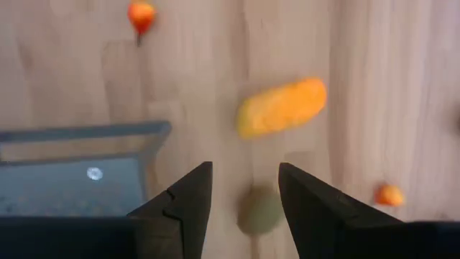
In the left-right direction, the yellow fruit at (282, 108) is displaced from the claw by 0.05 m to the right.
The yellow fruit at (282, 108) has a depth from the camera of 0.27 m.
